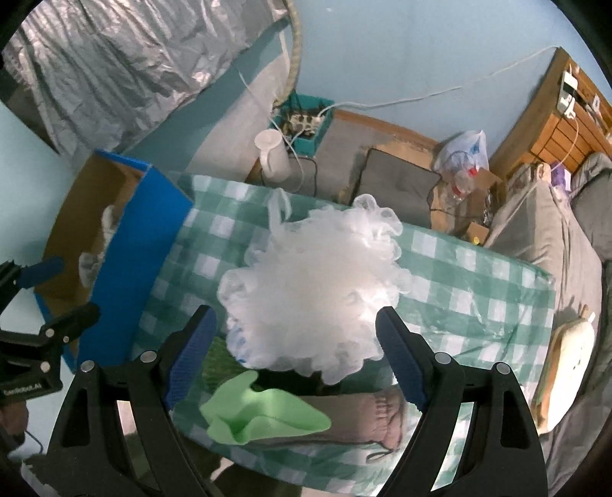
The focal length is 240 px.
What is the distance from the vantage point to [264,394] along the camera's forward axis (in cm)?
17.9

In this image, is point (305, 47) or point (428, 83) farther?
point (305, 47)

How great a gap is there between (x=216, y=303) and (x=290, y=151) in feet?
3.337

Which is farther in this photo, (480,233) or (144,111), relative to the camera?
(480,233)

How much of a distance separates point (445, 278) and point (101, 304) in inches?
17.26

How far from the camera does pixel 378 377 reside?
23.7 cm

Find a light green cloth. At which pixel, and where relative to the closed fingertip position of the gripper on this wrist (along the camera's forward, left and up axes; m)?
(264,414), offset (0.052, 0.031, -0.122)

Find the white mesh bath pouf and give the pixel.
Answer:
(314,290)

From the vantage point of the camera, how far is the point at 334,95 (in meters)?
1.074

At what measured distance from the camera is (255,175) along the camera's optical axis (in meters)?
1.156

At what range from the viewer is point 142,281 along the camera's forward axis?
11.13 inches

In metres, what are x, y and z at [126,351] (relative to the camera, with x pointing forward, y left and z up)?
(0.273, 0.268, -0.164)

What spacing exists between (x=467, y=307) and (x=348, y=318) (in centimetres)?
20.1

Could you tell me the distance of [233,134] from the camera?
35.34 inches

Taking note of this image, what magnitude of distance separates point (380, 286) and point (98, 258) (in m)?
0.422

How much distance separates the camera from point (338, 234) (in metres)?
0.185

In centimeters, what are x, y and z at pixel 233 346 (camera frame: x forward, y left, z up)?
(21.3, 6.1, -9.8)

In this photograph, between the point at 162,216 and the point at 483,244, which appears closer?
the point at 162,216

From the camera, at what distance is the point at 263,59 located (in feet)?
2.644
